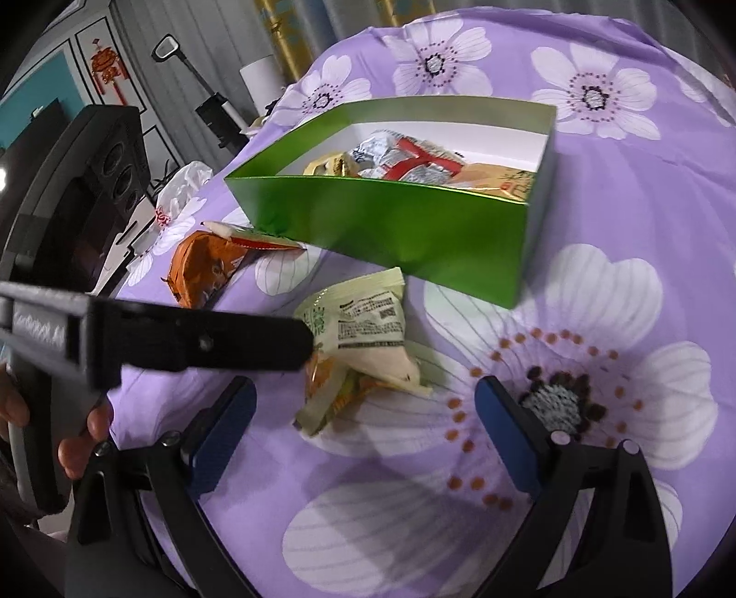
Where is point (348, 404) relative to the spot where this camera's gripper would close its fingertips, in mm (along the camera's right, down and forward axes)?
(-12, 17, 9)

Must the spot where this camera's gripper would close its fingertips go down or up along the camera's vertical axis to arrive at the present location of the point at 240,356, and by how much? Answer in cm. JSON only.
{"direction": "up", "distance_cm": 2.0}

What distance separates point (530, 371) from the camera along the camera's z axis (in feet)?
0.396

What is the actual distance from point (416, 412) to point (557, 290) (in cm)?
11.0

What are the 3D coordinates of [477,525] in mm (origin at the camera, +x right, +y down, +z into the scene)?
(45, 94, 83)

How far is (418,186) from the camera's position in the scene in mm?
120

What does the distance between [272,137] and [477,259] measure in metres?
0.566

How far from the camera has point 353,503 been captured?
10.3 centimetres

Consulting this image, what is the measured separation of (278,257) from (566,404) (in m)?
0.240

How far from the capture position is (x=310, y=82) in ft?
1.783

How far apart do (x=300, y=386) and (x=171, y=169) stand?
2573mm

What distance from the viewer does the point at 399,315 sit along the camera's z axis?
138 mm

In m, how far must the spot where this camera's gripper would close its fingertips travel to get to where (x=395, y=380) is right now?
0.017

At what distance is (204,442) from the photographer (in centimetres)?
6.6

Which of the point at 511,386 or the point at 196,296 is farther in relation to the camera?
the point at 196,296

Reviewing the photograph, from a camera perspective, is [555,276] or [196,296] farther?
[196,296]

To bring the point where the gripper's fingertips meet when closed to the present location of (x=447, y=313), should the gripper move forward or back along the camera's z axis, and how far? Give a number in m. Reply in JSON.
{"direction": "forward", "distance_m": 0.027}

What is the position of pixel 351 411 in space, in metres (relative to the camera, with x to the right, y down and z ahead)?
(-0.009, 0.056, 0.135)

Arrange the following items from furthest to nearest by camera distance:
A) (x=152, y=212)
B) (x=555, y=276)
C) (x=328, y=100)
(x=152, y=212)
(x=328, y=100)
(x=555, y=276)

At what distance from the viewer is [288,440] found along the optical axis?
0.433ft

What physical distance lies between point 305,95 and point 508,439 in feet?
2.497

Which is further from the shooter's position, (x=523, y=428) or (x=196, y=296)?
(x=196, y=296)

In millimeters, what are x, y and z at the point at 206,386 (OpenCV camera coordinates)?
(-116, 61, 170)

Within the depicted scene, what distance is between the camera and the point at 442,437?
0.115m

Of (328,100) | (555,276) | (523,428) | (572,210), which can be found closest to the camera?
(523,428)

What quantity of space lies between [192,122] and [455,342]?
221.2 cm

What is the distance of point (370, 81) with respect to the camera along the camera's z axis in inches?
18.82
